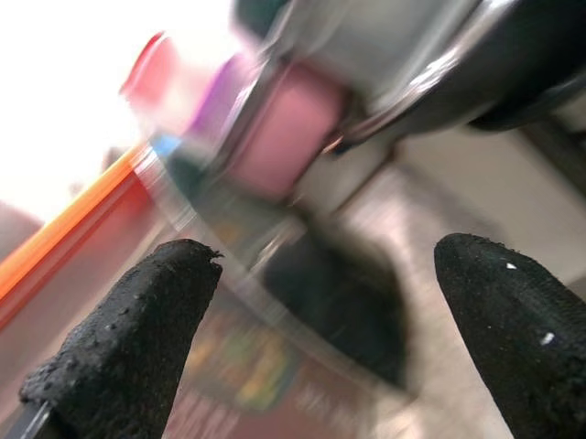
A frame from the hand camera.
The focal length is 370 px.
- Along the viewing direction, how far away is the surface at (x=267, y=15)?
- 0.372 m
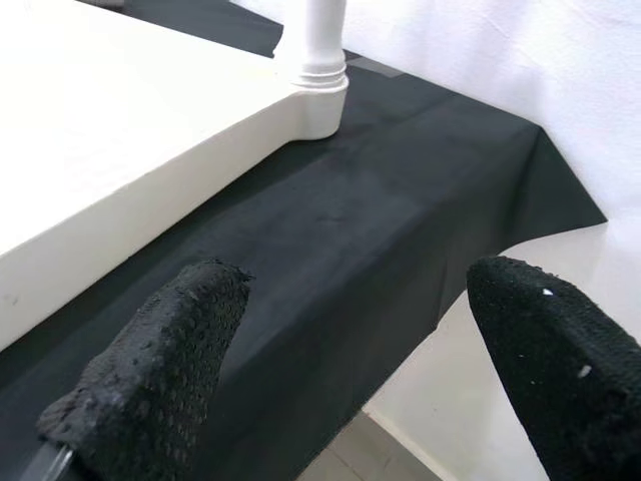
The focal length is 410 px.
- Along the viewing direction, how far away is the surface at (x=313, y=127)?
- 0.300 m
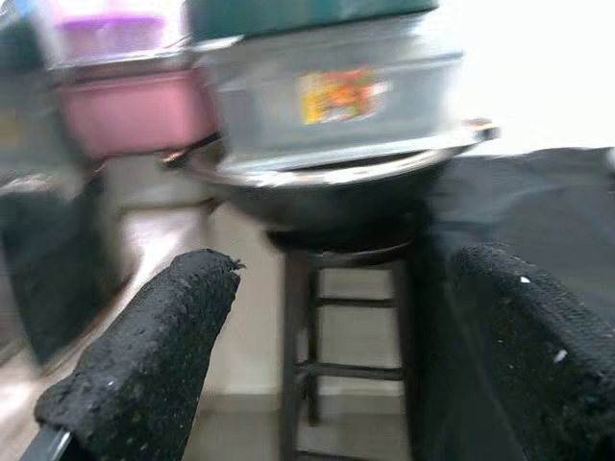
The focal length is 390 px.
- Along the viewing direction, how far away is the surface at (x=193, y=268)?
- 0.083 m
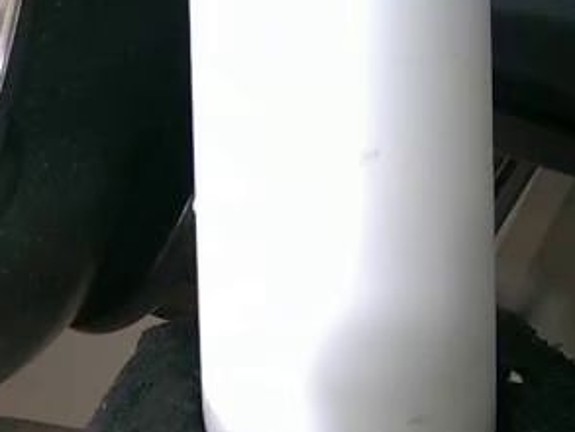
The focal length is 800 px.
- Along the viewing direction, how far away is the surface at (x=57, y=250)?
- 0.340 m
